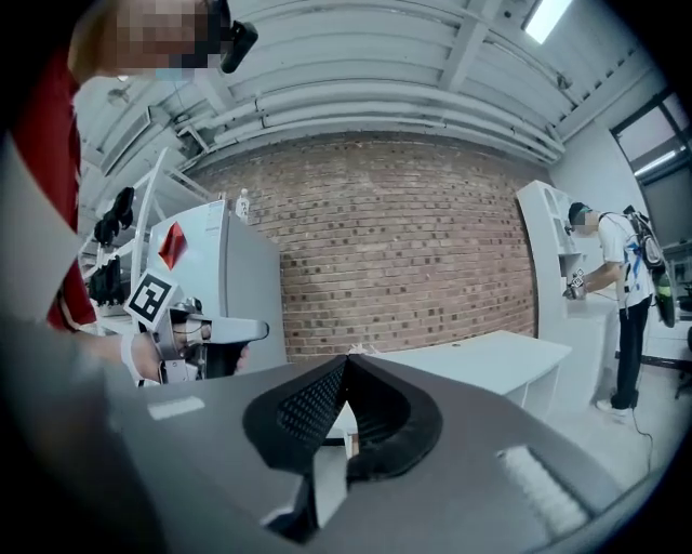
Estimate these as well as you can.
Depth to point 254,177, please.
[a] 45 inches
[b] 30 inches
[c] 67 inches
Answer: [a] 45 inches
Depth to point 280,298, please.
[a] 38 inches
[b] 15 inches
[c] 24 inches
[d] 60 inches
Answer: [a] 38 inches
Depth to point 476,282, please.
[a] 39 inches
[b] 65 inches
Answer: [a] 39 inches
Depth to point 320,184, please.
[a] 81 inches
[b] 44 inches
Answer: [b] 44 inches
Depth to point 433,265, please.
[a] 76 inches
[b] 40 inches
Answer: [b] 40 inches
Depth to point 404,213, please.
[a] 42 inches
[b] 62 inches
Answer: [a] 42 inches
